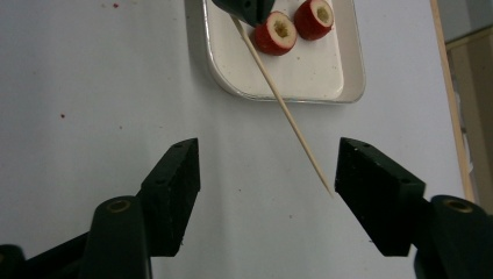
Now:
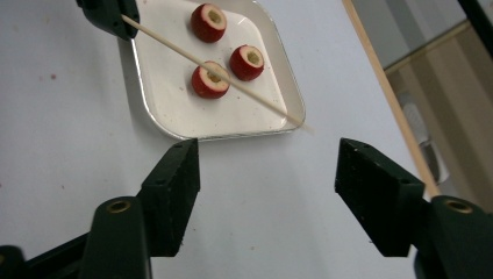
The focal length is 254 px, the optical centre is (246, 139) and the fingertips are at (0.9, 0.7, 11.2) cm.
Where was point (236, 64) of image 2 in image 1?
[303, 19]
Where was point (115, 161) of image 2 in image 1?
[171, 108]
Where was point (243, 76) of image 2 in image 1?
[308, 34]
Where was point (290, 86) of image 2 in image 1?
[352, 53]
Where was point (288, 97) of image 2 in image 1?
[348, 65]
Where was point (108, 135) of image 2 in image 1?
[166, 79]
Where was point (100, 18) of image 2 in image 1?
out of view
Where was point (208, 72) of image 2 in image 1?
[275, 24]
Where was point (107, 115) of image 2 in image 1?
[166, 57]
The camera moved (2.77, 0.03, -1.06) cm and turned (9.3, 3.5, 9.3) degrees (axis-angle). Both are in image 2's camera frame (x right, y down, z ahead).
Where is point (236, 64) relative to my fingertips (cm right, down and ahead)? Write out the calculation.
Same point in image 1: (303, 19)
Lens distortion: small
With the camera's turn undone = (303, 19) rotated by (-9.3, -3.5, -9.3) degrees = (269, 61)
Disparity in x = 269 − 236 = 33 px
Pixels from centre = 269 − 246 = 23 px
Depth = (focal length × move right − pixels from centre × move ahead) ÷ disparity = (254 × 2.77 − 23 × (-1.06)) ÷ 33 = (703.58 − (-24.38)) ÷ 33 = 727.96 ÷ 33 = 22.1 cm
Right of the camera = (x − centre x) × depth ÷ focal length = (236 − 246) × 22.1 ÷ 254 = -0.9 cm
Down from the camera = (y − centre y) × depth ÷ focal length = (64 − 139) × 22.1 ÷ 254 = -6.5 cm
Offset = (right, down, depth) − fingertips = (-0.9, -6.5, 22.1) − (0.9, 0.7, 11.2) = (-1.8, -7.2, 10.9) cm
Between the fingers? no
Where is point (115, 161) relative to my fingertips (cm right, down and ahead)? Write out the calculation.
Same point in image 1: (171, 108)
Lens distortion: small
With the camera's turn undone = (171, 108) rotated by (-9.3, -3.5, -9.3) degrees = (153, 163)
Disparity in x = 153 − 115 = 38 px
Pixels from centre = 153 − 246 = -93 px
Depth = (focal length × move right − pixels from centre × move ahead) ÷ disparity = (254 × 2.77 − (-93) × (-1.06)) ÷ 38 = (703.58 − 98.58) ÷ 38 = 605 ÷ 38 = 15.9 cm
Right of the camera = (x − centre x) × depth ÷ focal length = (115 − 246) × 15.9 ÷ 254 = -8.2 cm
Down from the camera = (y − centre y) × depth ÷ focal length = (161 − 139) × 15.9 ÷ 254 = 1.4 cm
Offset = (right, down, depth) − fingertips = (-8.2, 1.4, 15.9) − (0.9, 0.7, 11.2) = (-9.1, 0.7, 4.7) cm
Between the fingers? no
